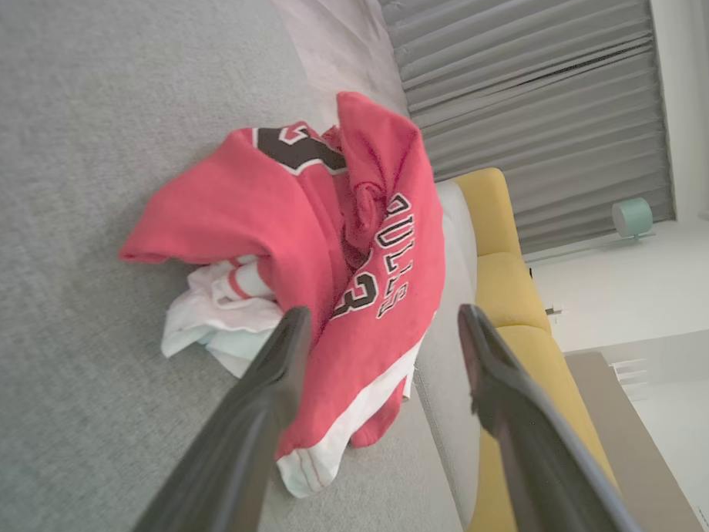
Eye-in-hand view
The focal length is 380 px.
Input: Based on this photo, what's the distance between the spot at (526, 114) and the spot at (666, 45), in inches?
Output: 44.5 in
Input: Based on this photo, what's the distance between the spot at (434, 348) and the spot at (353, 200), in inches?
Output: 22.6 in
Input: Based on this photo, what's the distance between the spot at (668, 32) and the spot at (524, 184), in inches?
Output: 60.8 in
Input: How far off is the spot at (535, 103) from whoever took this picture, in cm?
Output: 323.9 cm
